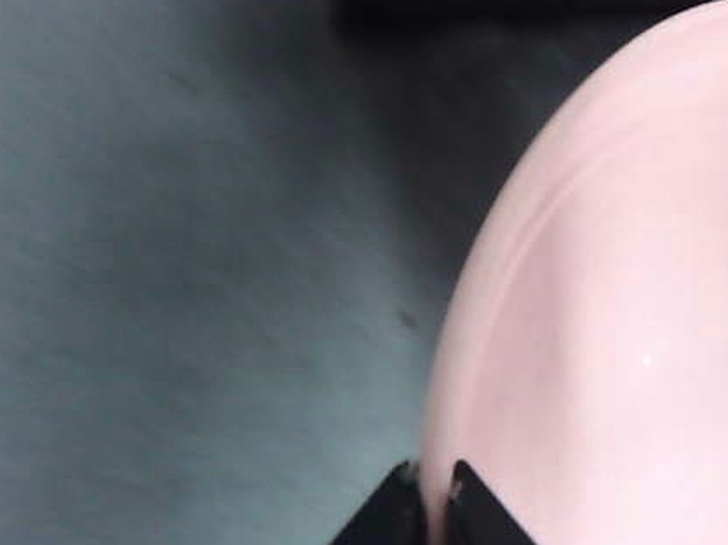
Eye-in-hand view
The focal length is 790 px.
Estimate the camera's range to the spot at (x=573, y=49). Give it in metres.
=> Roughly 0.321 metres.
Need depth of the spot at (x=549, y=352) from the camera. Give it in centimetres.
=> Roughly 15.7 centimetres.
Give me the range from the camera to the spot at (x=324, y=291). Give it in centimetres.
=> Roughly 30.0 centimetres.
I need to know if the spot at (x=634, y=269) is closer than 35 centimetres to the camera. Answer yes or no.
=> Yes.
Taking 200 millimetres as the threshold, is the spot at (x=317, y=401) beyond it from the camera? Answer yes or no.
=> Yes.
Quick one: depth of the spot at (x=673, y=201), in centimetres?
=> Roughly 17.0 centimetres.
